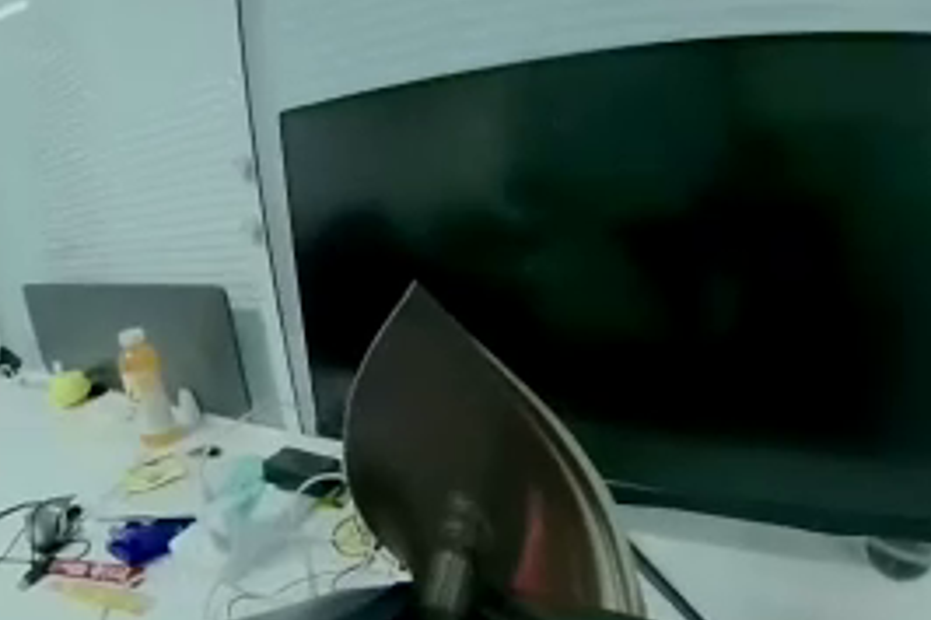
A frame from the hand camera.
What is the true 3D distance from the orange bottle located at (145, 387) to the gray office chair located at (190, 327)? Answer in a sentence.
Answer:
The distance is about 4.9 inches.
